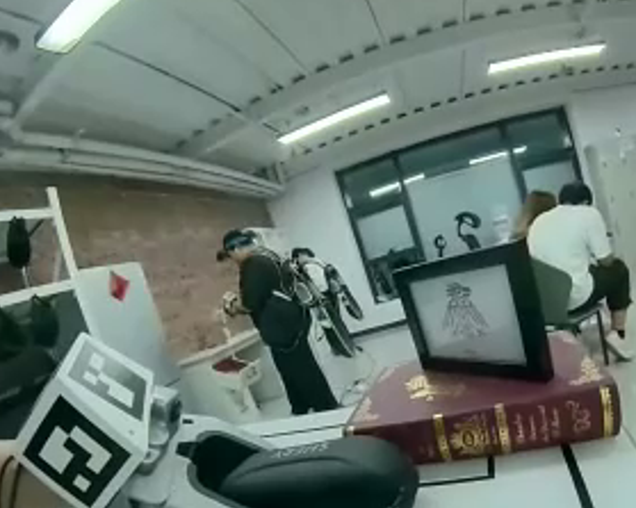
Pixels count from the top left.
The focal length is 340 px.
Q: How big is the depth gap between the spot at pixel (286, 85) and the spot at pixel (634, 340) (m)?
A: The spot at pixel (286, 85) is 1.84m farther back.
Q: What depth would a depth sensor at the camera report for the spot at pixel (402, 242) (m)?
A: Approximately 4.96m.
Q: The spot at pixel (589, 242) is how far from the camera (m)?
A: Somewhere near 1.58m.
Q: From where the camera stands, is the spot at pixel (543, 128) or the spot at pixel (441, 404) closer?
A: The spot at pixel (441, 404), I think.
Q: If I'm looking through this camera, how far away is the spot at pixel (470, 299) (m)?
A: Estimated at 0.27m.
